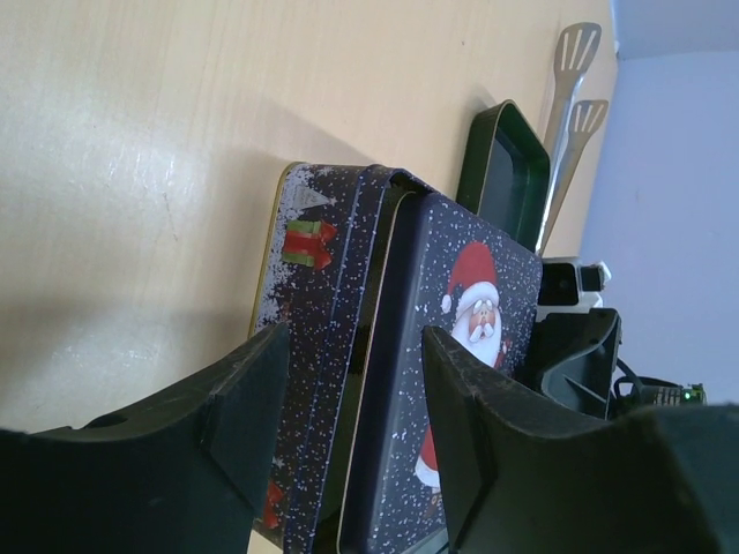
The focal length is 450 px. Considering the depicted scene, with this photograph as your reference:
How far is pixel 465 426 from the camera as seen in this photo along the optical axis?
8.1 centimetres

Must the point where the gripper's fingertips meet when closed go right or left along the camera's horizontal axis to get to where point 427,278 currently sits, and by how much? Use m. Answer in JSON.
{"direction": "right", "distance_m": 0.029}

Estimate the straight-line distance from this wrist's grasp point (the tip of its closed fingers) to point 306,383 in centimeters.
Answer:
2.7

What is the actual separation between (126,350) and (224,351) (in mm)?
41

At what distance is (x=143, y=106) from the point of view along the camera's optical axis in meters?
0.145

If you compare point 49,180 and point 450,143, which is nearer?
point 49,180

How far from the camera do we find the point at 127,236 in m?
0.148

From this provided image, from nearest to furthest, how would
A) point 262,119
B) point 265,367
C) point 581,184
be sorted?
point 265,367 → point 262,119 → point 581,184

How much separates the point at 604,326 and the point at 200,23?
33.7cm

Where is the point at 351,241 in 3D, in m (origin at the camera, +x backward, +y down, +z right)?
(-0.150, -0.014, -0.007)

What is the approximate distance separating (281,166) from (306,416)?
107 mm

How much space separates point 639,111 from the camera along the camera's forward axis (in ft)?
2.667

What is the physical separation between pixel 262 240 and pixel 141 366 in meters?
0.070

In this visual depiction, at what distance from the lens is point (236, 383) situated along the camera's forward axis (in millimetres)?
94

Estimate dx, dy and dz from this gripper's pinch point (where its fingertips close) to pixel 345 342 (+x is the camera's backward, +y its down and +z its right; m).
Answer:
(-0.002, 0.003, -0.003)

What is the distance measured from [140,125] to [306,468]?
12.8 centimetres

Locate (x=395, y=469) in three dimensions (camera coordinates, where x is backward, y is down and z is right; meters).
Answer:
(-0.187, 0.077, 0.009)

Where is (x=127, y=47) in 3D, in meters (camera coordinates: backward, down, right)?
(-0.138, -0.073, -0.076)

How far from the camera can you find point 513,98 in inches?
16.30

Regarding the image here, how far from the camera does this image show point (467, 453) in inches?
3.18

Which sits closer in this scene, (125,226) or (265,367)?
(265,367)

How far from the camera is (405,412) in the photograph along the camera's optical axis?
7.39 inches

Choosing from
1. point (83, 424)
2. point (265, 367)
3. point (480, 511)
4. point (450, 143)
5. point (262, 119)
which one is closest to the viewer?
point (480, 511)

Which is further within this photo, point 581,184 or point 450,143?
point 581,184

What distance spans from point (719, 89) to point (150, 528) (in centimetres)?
99.6

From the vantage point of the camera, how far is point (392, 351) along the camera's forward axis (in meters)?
0.179

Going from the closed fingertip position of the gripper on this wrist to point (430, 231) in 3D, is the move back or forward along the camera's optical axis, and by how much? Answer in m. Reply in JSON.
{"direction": "forward", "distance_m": 0.034}
